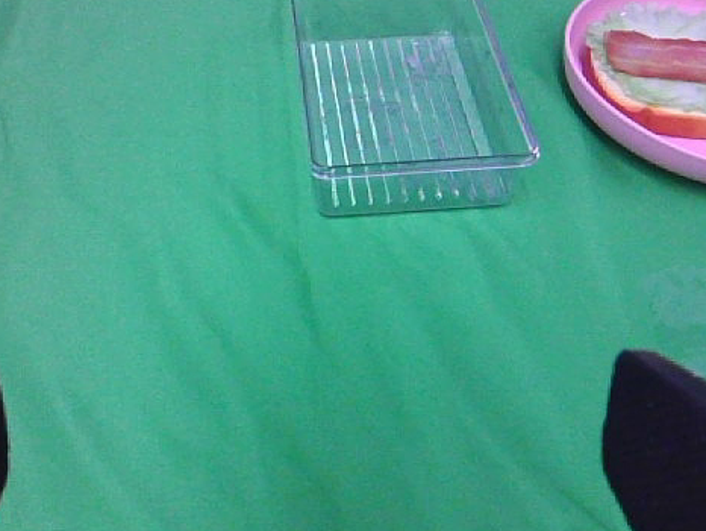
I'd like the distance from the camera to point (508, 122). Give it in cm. 47.4
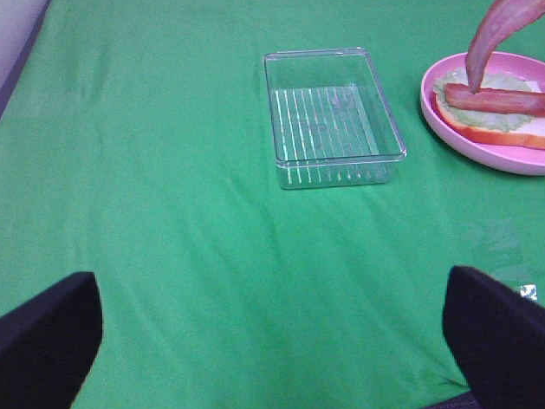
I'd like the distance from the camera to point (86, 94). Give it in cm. 55.3
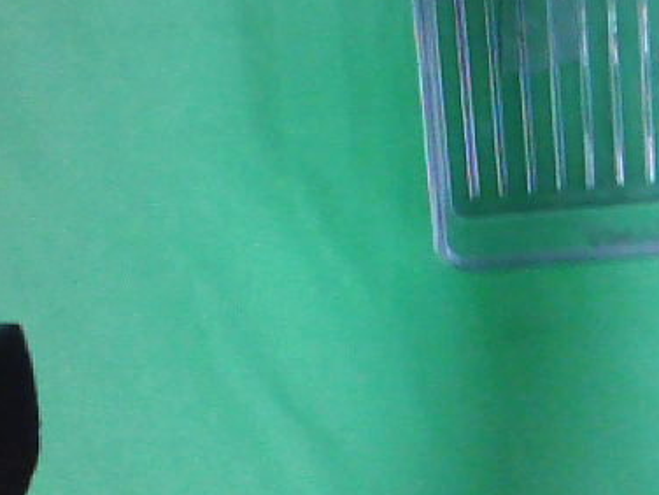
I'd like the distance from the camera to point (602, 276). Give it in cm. 33.0
